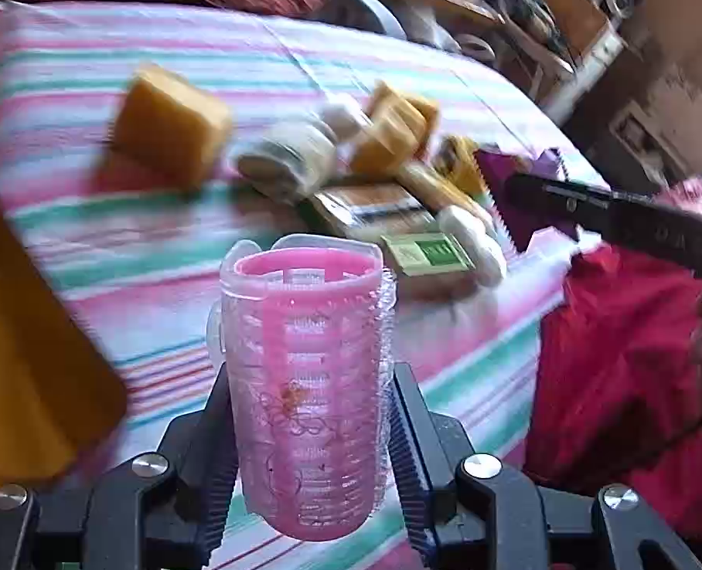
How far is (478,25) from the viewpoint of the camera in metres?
1.266

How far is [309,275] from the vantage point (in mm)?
95

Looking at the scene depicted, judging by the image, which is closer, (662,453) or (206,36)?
(662,453)

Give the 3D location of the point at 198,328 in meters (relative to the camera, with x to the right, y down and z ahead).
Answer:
(-0.078, 0.023, 0.234)

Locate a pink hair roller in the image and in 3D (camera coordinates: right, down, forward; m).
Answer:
(304,388), at (-0.009, 0.019, 0.087)

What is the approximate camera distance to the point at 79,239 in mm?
227

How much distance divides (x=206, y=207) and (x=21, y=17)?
286 millimetres

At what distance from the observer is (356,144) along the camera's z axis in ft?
1.163

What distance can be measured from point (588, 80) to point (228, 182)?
240.6 cm

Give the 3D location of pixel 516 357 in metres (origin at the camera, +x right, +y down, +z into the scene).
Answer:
(0.124, 0.056, 0.339)

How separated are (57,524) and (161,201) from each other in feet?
0.788

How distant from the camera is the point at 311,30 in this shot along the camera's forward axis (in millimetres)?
545

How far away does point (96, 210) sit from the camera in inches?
9.58

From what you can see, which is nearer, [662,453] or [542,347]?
[662,453]

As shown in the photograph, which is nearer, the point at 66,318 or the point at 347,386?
the point at 347,386

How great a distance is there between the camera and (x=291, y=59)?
468mm

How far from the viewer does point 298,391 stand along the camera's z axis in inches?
3.43

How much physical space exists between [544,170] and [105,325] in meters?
0.228
